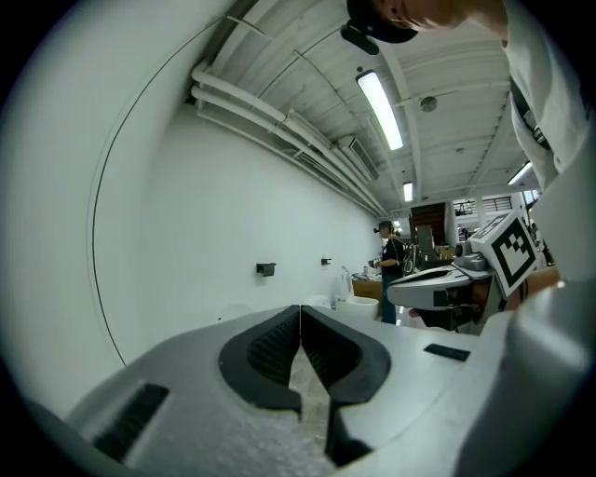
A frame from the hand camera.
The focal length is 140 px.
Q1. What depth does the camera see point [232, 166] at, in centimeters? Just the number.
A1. 125.9

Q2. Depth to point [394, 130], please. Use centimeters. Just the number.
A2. 121.3

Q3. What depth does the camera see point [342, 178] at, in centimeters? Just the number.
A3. 231.7

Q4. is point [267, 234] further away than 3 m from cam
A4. Nope.

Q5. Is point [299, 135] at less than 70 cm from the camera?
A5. Nope.

